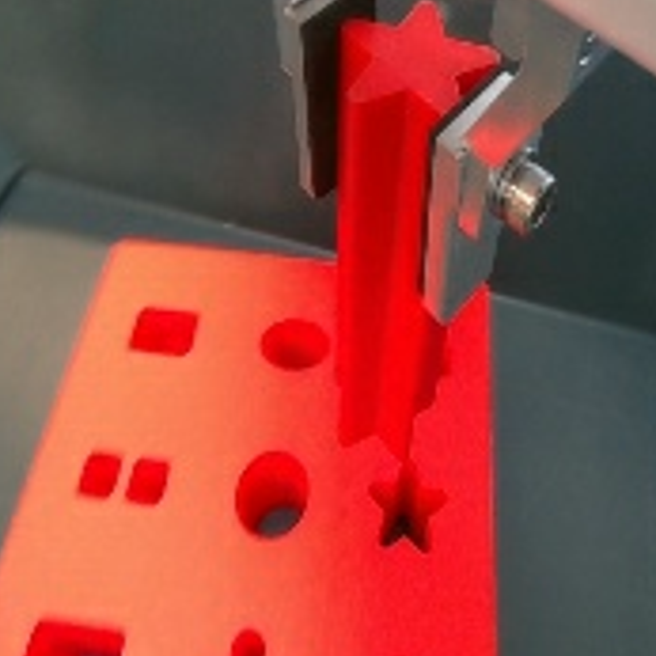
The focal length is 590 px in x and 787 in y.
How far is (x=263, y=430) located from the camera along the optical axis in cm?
30.9

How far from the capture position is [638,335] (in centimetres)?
38.9

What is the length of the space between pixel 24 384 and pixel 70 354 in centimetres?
3.0

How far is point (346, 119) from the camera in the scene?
12.7 centimetres

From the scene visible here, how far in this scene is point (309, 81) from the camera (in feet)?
0.45

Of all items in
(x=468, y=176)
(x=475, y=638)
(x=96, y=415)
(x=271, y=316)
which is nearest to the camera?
(x=468, y=176)

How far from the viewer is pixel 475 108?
0.373 ft

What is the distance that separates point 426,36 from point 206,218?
33.7 cm

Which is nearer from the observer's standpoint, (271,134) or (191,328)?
(191,328)

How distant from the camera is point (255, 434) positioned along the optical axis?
308 millimetres

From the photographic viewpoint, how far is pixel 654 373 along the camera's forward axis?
0.38 m

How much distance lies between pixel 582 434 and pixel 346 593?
17.8cm

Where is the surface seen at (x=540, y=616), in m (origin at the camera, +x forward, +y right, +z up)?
(0.308, 0.114, -0.116)

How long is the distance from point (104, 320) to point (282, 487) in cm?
12.6

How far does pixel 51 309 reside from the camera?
0.41 meters

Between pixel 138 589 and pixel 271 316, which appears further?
pixel 271 316

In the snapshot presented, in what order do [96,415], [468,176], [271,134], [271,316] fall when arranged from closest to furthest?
[468,176]
[96,415]
[271,316]
[271,134]

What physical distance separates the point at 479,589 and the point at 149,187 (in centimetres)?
32.5

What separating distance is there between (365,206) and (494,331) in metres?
0.28

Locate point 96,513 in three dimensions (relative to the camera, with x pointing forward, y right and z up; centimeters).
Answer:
(29.1, -11.1, -6.7)

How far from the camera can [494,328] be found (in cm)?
39.6

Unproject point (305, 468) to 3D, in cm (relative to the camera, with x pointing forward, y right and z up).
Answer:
(29.8, -1.1, -5.3)

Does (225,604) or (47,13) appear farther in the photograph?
(47,13)
